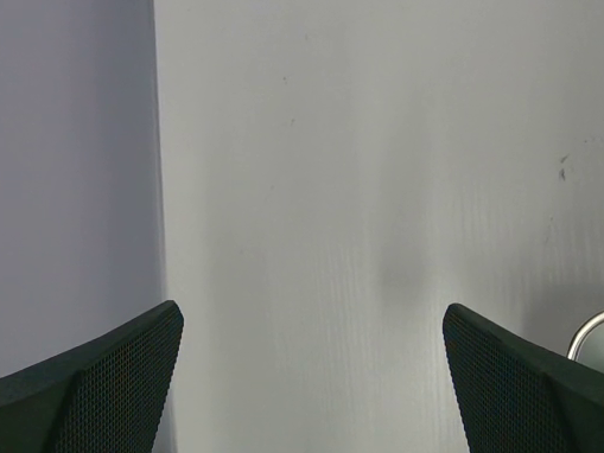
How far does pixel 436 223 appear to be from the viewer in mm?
281

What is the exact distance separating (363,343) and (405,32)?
0.200 m

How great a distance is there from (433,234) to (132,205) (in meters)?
0.261

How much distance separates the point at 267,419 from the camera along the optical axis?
331 mm

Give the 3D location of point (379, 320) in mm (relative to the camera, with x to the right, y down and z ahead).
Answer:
(50, 61, 296)

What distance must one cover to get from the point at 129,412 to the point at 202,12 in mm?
331

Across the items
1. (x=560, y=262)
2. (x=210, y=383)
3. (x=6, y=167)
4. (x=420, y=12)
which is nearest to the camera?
(x=560, y=262)

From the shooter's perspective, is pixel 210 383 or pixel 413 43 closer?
pixel 413 43

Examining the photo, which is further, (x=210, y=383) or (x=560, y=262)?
(x=210, y=383)

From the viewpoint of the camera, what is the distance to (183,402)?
0.365 meters

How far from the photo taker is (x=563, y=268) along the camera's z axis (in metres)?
0.250

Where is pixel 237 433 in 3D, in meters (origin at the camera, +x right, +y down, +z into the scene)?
(-0.048, 0.156, 0.342)

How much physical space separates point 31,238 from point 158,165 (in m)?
0.117

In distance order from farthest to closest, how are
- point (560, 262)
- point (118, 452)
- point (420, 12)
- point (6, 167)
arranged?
point (6, 167) → point (420, 12) → point (560, 262) → point (118, 452)

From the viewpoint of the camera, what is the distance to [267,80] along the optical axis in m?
0.336

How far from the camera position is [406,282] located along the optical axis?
28.9 cm

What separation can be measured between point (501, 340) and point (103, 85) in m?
0.382

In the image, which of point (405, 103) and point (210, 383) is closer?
point (405, 103)

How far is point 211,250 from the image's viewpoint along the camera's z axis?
0.355 metres

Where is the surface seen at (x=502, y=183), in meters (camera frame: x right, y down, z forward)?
(0.116, -0.025, 0.265)

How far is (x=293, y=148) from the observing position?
0.326 metres

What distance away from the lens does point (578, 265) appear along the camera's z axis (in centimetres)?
24.7

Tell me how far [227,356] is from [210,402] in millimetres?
42
